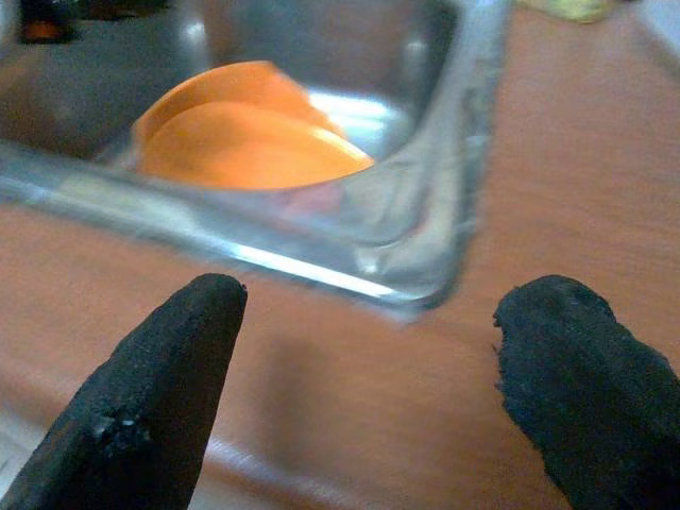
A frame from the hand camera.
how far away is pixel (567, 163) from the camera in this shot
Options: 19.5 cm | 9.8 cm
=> 19.5 cm
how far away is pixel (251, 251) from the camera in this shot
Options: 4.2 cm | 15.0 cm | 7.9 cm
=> 15.0 cm
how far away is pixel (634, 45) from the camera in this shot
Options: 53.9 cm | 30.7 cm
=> 30.7 cm
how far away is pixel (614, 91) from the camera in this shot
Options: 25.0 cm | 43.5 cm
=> 25.0 cm
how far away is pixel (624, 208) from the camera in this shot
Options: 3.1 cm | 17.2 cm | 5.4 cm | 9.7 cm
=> 17.2 cm
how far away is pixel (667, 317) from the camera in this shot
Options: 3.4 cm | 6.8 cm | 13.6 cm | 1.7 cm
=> 13.6 cm
